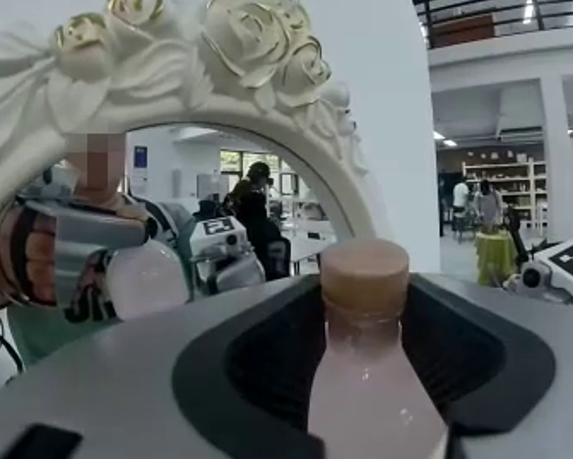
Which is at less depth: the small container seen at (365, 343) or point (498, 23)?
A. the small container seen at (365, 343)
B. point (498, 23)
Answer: A. the small container seen at (365, 343)
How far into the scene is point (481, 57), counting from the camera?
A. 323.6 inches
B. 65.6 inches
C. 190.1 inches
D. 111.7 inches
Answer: B. 65.6 inches
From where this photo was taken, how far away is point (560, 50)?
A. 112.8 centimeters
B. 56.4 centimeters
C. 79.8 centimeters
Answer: A. 112.8 centimeters
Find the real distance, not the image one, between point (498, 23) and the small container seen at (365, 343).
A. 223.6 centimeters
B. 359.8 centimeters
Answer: B. 359.8 centimeters
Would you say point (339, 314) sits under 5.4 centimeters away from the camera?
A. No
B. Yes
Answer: A. No
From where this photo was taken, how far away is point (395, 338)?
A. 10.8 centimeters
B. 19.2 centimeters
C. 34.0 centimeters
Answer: A. 10.8 centimeters
